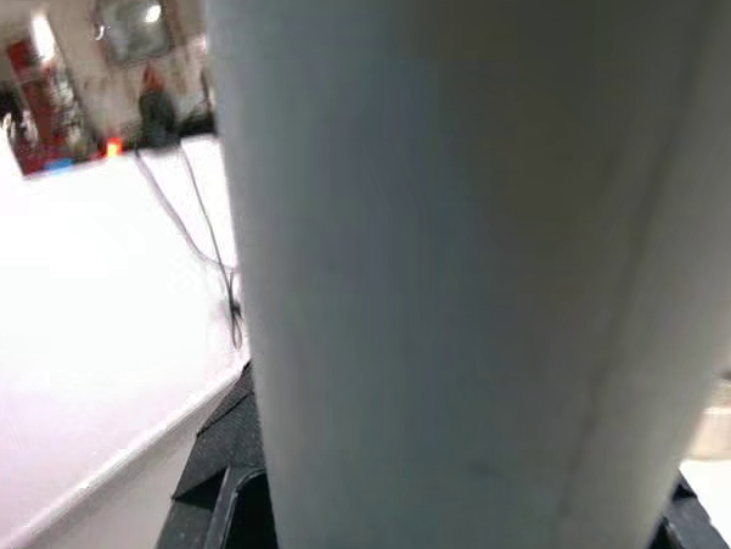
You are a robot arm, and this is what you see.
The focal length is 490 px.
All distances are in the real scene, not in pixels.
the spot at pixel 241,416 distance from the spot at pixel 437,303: 45mm
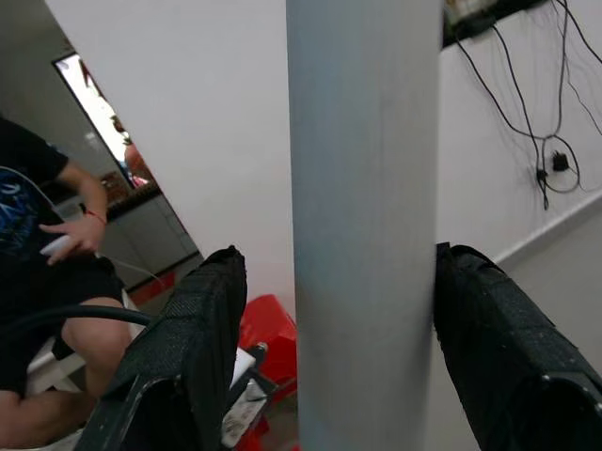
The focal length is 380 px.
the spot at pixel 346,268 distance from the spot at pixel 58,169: 1068mm
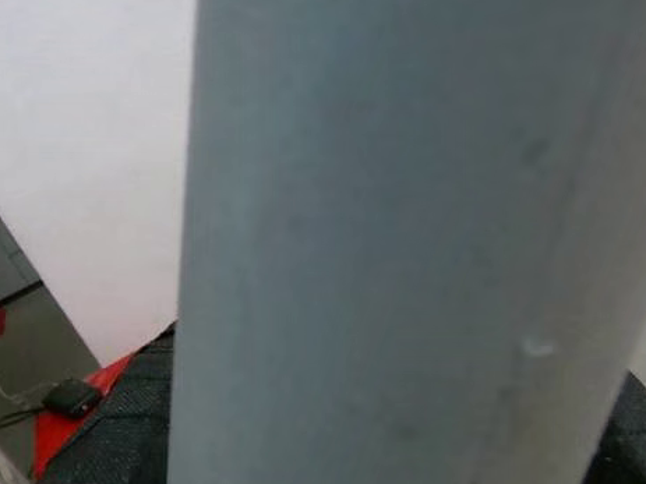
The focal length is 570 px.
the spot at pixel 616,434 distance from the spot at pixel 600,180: 36mm
